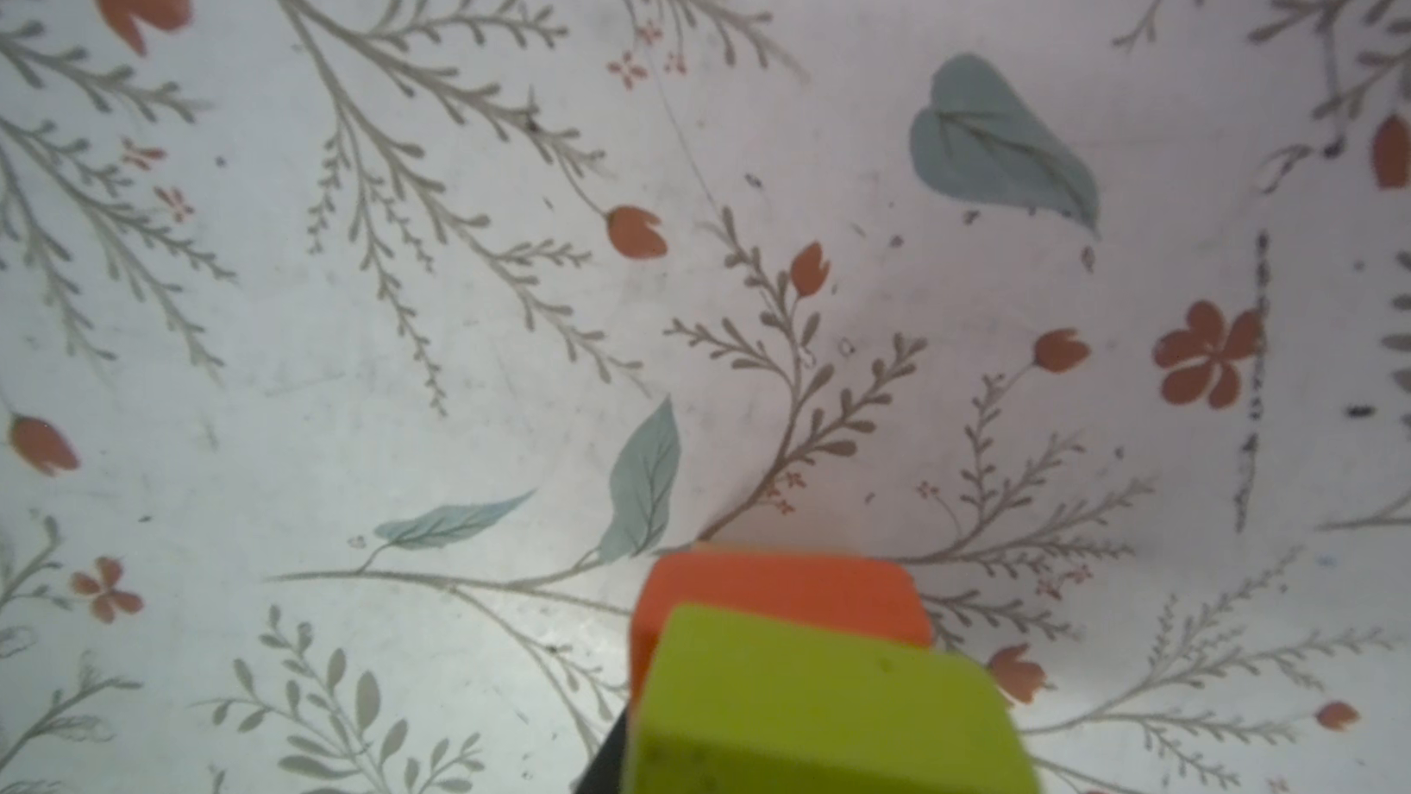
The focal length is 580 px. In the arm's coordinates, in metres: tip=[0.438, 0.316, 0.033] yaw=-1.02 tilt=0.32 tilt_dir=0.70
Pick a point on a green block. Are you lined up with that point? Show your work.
Green block: at (831, 778)
Spot straight below the gripper: (769, 667)
Error right in the image ≈ 0.007 m
Error up in the image ≈ 0.033 m (as if seen from straight overhead; perspective puts the point's pixel below the landing spot)
Image right, in the arm's axes = (cos(yaw), sin(yaw)) = (cos(-1.02), sin(-1.02)) = (0.523, -0.852)
Image up, in the arm's axes = (-sin(yaw), cos(yaw)) = (0.852, 0.523)
Move = error right × image right + error up × image up = 0.007 × (0.523, -0.852) + 0.033 × (0.852, 0.523) = (0.032, 0.011) m
New position = tip + move = (0.438, 0.316) + (0.032, 0.011) = (0.470, 0.327) m
Distance to move = √(0.032² + 0.011²) = 0.034 m
Lined up (within 0.02 m)? 0.034 ≥ 0.02, so no
